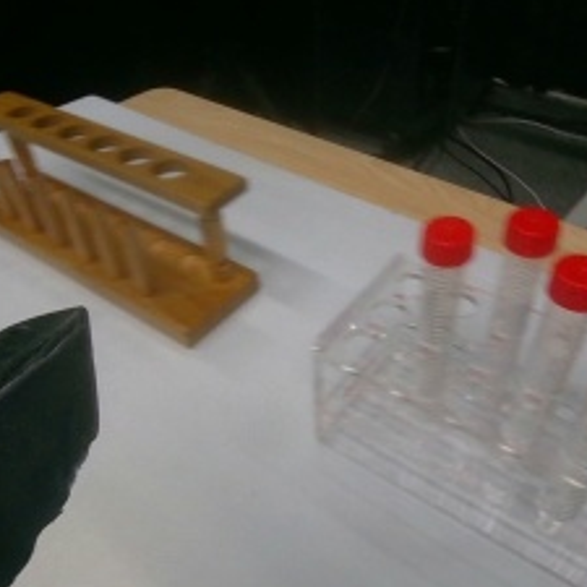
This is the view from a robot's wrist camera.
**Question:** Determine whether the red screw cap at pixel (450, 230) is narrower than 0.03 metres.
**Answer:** yes

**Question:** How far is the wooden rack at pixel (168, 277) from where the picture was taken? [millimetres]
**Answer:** Somewhere near 372 millimetres.

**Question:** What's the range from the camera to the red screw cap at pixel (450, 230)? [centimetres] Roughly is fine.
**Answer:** Roughly 21 centimetres from the viewpoint.

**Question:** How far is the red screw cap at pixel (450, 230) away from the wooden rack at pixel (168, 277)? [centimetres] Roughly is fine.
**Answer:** I'd say 22 centimetres.

